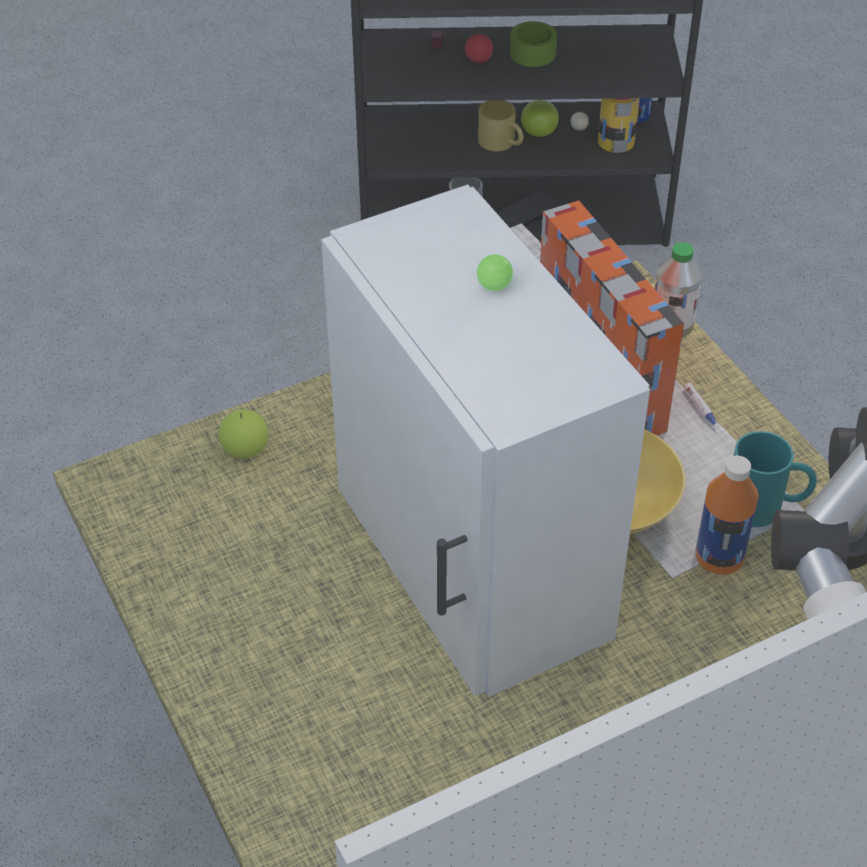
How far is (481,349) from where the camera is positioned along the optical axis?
5.485ft

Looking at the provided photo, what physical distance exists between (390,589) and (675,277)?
2.070 feet

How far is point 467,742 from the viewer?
1.849 meters

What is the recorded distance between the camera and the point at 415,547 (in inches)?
74.49

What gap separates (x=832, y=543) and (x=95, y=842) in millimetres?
1357

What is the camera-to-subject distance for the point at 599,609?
188.3 cm

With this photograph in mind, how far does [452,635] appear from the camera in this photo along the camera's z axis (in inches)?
74.19

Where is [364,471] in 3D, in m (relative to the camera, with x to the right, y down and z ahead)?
(-0.087, 0.047, 1.974)

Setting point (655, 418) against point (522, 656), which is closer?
point (522, 656)

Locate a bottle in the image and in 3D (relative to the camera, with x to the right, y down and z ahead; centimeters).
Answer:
[726, 518], at (36.2, 10.5, 193.8)

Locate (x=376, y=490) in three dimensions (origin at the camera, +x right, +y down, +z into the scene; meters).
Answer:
(-0.071, 0.071, 1.955)

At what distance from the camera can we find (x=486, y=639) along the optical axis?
1815mm

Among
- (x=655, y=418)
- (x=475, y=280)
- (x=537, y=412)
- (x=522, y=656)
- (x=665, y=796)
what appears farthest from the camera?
(x=655, y=418)

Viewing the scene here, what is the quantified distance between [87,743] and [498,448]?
1.346 meters

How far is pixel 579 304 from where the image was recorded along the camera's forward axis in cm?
218.0

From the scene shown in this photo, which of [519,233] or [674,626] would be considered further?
[519,233]

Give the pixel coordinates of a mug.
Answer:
[776, 472]

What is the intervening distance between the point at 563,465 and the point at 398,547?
1.240 feet

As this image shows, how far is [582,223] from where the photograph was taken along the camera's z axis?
217.5 centimetres
